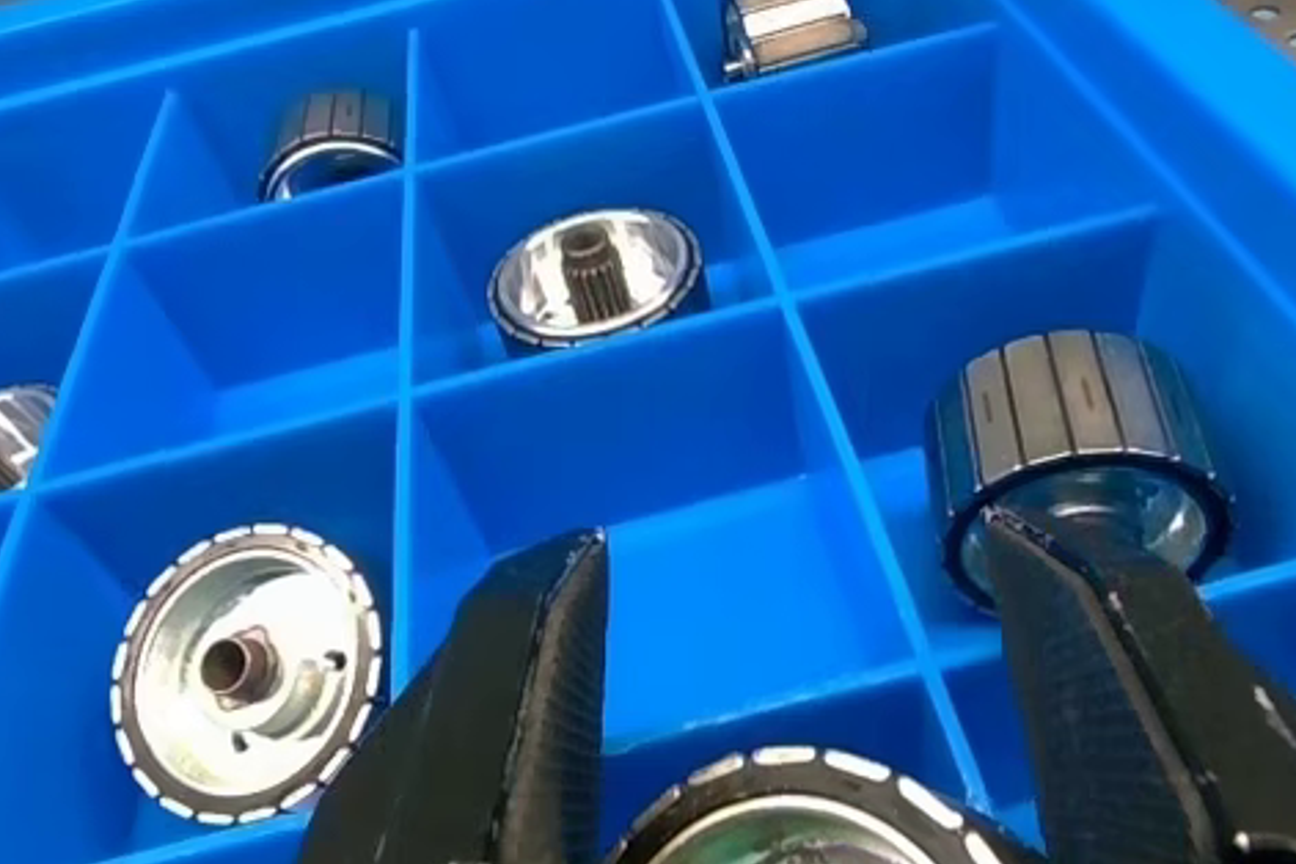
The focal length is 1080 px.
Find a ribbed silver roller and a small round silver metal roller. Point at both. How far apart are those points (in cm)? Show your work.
Ribbed silver roller: pixel (342, 133), depth ~ 19.9 cm
Small round silver metal roller: pixel (1068, 427), depth ~ 12.9 cm
Offset in the image plane ~ 12.3 cm
Depth offset = 19.9 - 12.9 = 7.0 cm
Distance = sqrt(offset in the image plane**2 + depth offset**2) = sqrt(12.3**2 + 7.0**2) = 14.2 cm
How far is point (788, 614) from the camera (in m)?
0.153
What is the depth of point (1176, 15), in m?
0.146
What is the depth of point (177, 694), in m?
0.138
